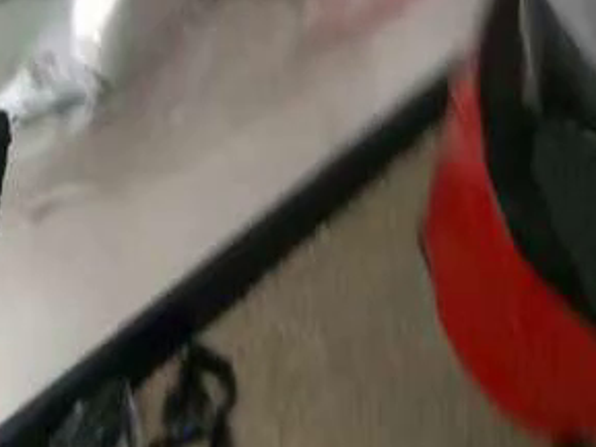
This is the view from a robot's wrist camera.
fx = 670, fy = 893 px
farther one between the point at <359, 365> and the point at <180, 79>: The point at <359, 365>.
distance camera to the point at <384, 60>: 23.9 in.
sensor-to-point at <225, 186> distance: 20.7 in.
